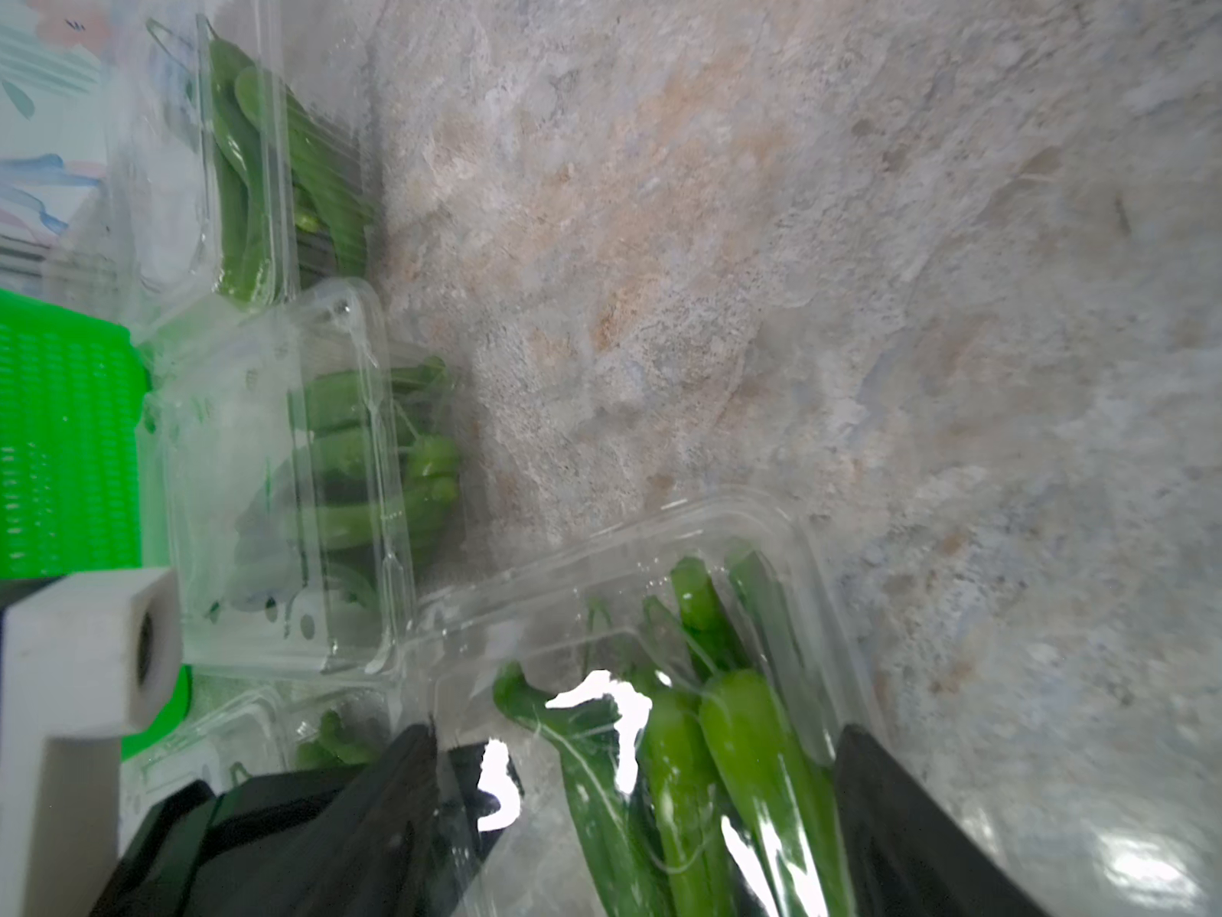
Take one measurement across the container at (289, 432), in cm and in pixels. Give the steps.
Actual size ~ 12.3 cm
Opposite edges: (164, 496), (457, 468)
Size in pixels = sqrt((457 - 164)**2 + (496 - 468)**2) = 294 px
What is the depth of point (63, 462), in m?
0.35
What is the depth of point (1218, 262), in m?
0.11
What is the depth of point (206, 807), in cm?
15.2
